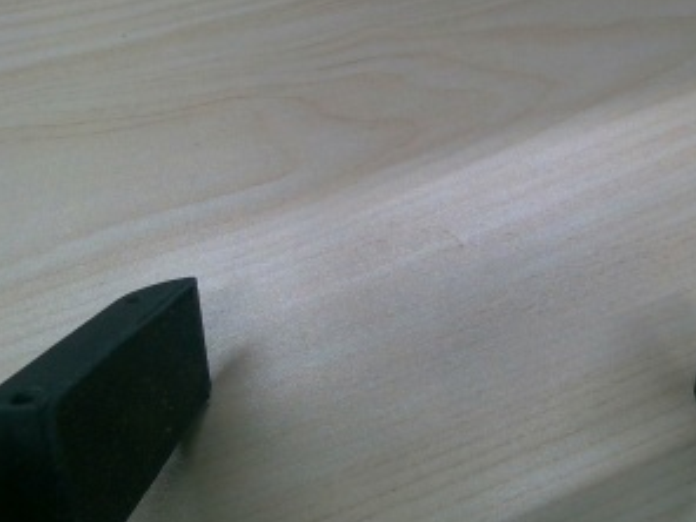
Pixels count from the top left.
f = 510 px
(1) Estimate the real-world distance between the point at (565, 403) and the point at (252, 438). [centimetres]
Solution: ~5.9 centimetres.
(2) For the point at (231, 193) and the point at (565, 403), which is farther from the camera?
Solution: The point at (231, 193).
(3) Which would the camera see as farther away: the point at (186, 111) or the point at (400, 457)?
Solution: The point at (186, 111).
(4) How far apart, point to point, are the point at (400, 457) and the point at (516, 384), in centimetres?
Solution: ~2.6 centimetres.
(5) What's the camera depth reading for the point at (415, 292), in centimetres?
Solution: ~10.6 centimetres.
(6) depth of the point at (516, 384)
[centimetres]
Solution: ~9.5 centimetres.
